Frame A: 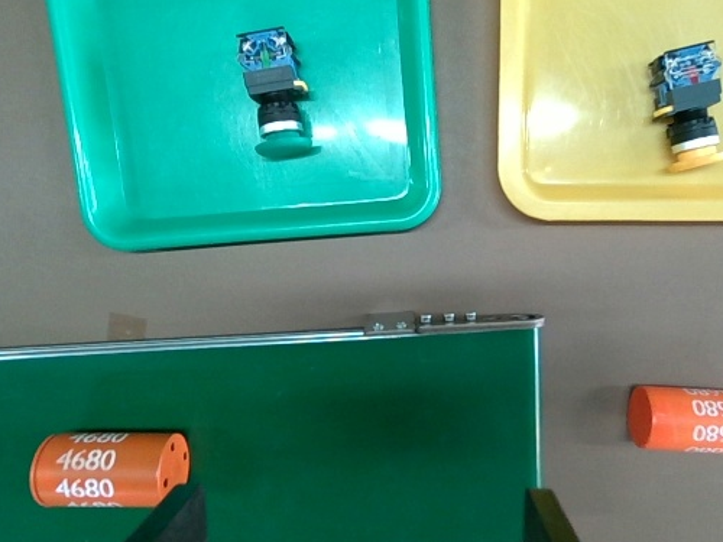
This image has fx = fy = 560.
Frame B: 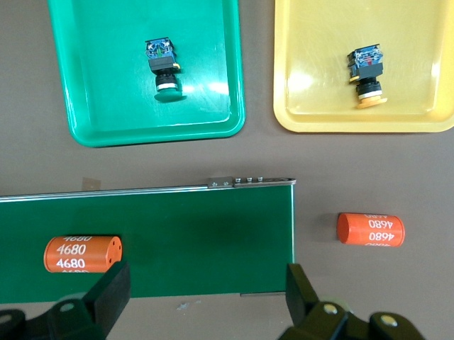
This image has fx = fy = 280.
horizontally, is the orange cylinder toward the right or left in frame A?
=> Left.
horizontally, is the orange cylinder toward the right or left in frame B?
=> Left.
